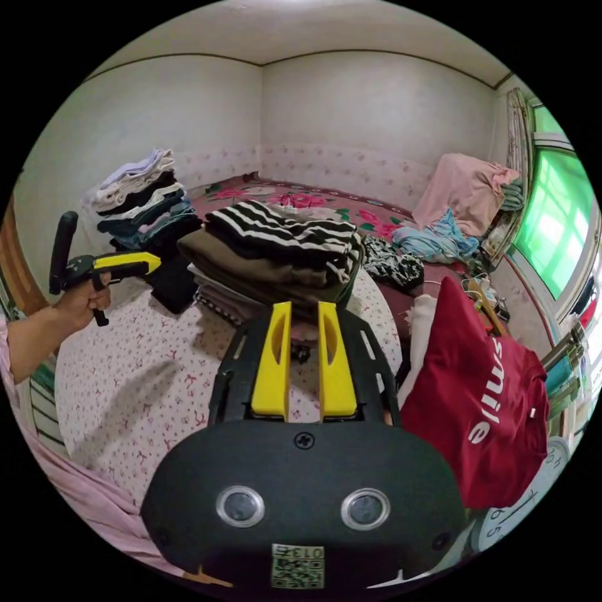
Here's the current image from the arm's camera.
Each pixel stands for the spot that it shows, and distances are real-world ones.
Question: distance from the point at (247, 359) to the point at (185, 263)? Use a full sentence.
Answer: The distance separating the point at (247, 359) and the point at (185, 263) is roughly 0.53 metres.

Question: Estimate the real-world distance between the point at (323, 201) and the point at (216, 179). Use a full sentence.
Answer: The Euclidean distance from the point at (323, 201) to the point at (216, 179) measures 1.42 metres.

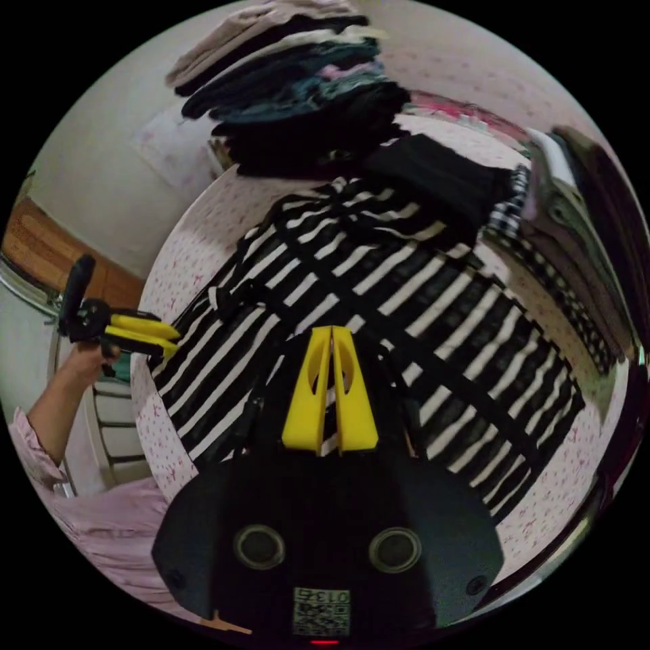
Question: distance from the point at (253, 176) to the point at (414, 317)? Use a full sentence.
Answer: The distance separating the point at (253, 176) and the point at (414, 317) is roughly 0.42 metres.

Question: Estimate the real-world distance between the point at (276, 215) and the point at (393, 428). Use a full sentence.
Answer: The Euclidean distance from the point at (276, 215) to the point at (393, 428) measures 0.25 metres.

